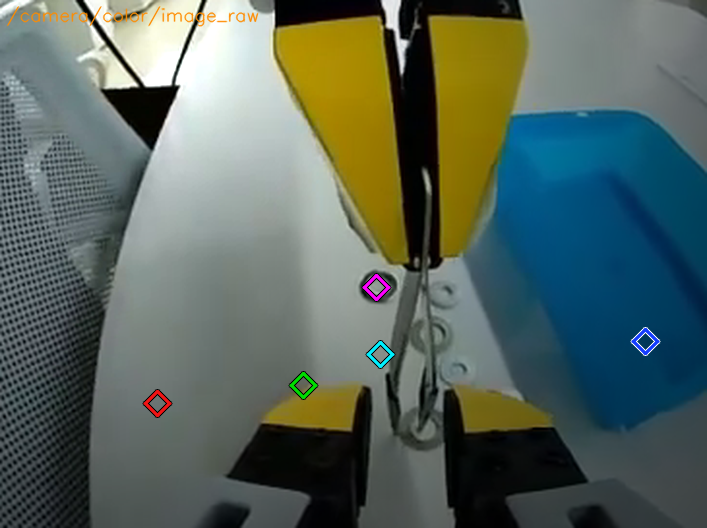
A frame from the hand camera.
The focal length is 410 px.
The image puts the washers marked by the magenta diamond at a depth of 20.1 cm.
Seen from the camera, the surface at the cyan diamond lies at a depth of 17.9 cm.
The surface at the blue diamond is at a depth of 16.3 cm.
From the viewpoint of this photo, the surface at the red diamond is 16.6 cm away.
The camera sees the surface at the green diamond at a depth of 17.2 cm.
